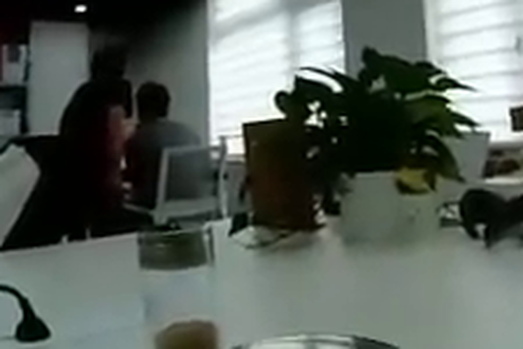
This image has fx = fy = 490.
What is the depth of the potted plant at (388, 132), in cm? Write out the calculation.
Physical size ~ 31.7 cm
Opposite edges: (359, 73), (432, 221)
Size in pixels = sqrt((432 - 359)**2 + (221 - 73)**2) = 165 px
Depth = focal length * physical size / size in pixels = 490 * 31.7 / 165 = 94.1 cm
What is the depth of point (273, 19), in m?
3.657
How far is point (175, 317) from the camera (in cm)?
32.1
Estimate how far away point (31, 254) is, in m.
0.875
